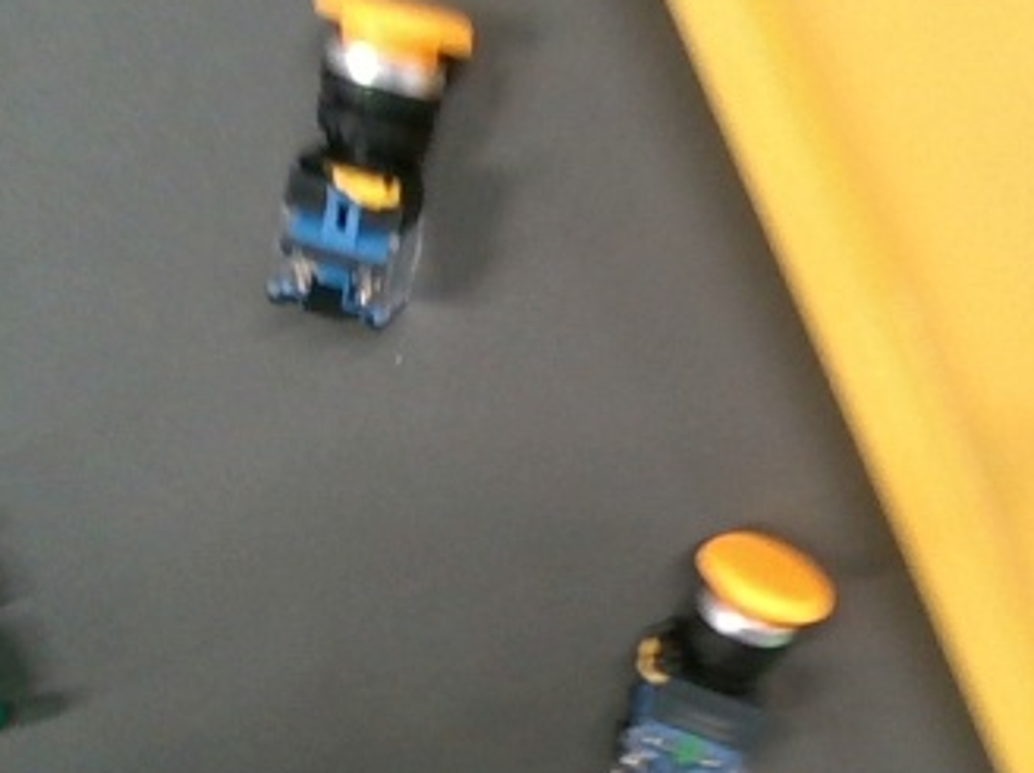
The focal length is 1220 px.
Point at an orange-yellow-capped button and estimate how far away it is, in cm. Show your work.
Pixel: (765, 576)
Opposite edges: (703, 547), (832, 612)
Apparent size = √((832 − 703)² + (612 − 547)²) = 144 px
Actual size ≈ 4.1 cm
Distance = focal length × actual size ÷ apparent size = 1220 × 4.1 ÷ 144 = 34.7 cm
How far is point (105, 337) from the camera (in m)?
0.336
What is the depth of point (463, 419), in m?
0.348
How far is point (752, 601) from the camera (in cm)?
33.7
